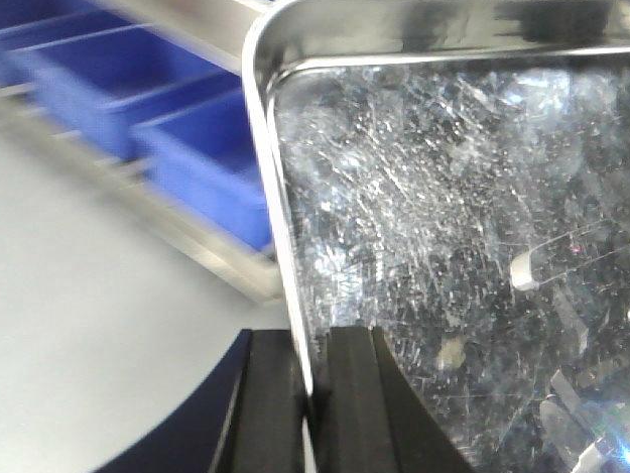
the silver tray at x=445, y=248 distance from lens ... 160 millimetres
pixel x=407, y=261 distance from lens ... 154 millimetres
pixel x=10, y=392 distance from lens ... 1168 millimetres
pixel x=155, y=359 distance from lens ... 1216 millimetres
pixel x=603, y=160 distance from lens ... 201 millimetres
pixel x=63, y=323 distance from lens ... 1240 millimetres
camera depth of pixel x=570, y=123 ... 194 millimetres
